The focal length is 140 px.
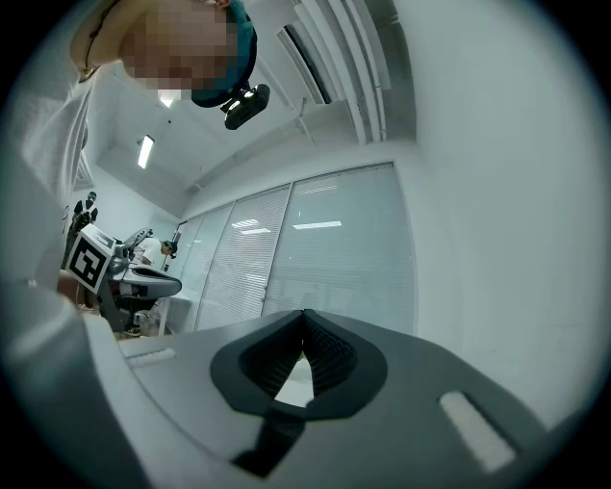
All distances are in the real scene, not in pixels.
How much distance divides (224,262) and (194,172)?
331.5cm

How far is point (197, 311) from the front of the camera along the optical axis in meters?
1.72

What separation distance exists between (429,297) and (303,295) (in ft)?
2.94

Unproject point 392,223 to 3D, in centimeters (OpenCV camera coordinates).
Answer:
(67.3, -16.0, 102.4)

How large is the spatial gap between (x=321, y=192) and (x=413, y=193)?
878 millimetres

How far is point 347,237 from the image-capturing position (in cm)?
115.4

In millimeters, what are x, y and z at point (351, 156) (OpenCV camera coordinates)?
(539, -1029, 1496)

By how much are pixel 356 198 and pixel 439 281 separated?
3.071 feet

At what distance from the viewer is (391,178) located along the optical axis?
1.18m

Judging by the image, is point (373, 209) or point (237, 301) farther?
point (237, 301)

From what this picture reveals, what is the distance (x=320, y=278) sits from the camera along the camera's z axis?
3.695ft

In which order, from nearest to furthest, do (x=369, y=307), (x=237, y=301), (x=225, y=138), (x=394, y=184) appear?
(x=369, y=307), (x=394, y=184), (x=237, y=301), (x=225, y=138)

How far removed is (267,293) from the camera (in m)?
1.30

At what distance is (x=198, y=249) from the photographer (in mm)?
2351

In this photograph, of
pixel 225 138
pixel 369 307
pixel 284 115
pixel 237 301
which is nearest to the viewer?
pixel 369 307

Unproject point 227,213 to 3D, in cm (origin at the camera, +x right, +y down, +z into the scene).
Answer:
(-134.5, -53.7, 230.1)

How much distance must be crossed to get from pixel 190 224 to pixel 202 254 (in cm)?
161.9

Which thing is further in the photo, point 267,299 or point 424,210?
point 267,299

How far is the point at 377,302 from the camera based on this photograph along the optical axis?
2.860ft

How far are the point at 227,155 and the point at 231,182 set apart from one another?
2.231 ft

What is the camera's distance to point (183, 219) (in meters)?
3.67

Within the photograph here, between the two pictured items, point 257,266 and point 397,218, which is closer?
point 397,218

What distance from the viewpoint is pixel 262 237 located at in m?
1.62
